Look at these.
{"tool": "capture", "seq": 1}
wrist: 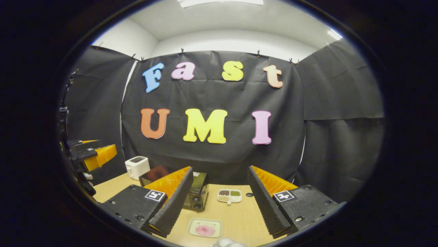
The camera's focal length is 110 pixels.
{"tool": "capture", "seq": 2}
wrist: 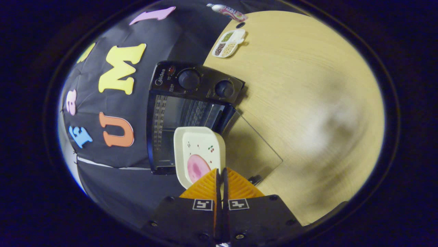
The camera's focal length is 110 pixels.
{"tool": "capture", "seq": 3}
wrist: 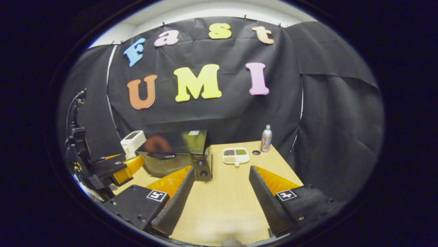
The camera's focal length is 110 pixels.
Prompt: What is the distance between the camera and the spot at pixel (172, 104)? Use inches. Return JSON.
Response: {"value_in": 29.0}

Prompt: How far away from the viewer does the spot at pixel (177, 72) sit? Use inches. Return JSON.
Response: {"value_in": 26.9}

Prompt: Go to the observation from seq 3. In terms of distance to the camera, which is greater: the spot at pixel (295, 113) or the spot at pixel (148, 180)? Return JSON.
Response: {"value": "spot at pixel (295, 113)"}

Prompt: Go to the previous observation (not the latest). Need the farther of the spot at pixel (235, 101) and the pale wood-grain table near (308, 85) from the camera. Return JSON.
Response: {"value": "spot at pixel (235, 101)"}

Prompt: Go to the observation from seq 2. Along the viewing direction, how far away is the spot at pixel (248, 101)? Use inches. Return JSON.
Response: {"value_in": 9.7}

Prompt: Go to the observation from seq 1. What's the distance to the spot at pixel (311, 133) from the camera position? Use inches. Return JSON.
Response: {"value_in": 26.2}

